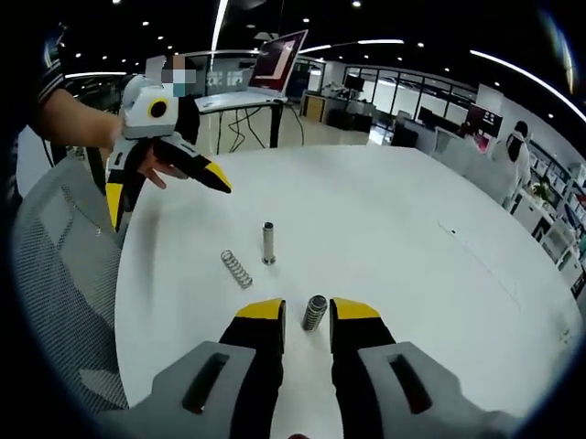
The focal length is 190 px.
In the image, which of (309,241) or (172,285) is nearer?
(172,285)

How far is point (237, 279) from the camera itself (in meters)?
0.206

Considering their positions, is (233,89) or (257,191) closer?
(257,191)

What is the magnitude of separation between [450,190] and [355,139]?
3813mm

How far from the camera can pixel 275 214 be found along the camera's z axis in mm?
313

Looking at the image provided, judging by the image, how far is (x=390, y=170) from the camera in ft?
1.817

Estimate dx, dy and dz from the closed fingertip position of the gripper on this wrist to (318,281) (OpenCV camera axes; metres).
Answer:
(0.016, 0.013, 0.094)

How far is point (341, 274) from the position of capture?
23.0cm

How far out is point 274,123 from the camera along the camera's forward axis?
0.770 m

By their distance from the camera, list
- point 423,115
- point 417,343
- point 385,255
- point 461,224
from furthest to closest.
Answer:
point 423,115 > point 461,224 > point 385,255 > point 417,343

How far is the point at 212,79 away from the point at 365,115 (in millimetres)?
4133

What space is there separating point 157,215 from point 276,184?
24.6 cm

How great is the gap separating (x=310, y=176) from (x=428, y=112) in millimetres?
4935

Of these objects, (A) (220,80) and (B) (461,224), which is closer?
(B) (461,224)

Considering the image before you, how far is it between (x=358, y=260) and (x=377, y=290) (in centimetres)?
5.2

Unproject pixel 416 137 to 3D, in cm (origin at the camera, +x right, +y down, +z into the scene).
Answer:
(263.4, -183.2, 360.3)

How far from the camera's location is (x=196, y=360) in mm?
44

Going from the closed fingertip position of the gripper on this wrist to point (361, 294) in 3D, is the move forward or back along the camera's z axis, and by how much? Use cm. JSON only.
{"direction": "forward", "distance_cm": 8.3}

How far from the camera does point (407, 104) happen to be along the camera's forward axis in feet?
13.251

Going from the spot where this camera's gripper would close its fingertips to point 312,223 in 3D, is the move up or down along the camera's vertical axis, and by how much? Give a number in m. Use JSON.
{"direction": "up", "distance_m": 0.052}

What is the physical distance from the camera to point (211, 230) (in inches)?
10.54

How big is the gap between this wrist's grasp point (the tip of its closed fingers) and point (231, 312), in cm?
9.7

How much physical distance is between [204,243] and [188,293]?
0.266 feet

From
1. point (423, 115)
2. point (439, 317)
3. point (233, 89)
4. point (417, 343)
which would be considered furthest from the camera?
point (233, 89)

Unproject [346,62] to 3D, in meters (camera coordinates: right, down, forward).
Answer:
(1.447, -4.923, 4.577)

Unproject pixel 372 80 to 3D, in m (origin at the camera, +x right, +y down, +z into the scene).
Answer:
(2.128, -4.116, 4.441)

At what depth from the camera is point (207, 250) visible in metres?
0.237
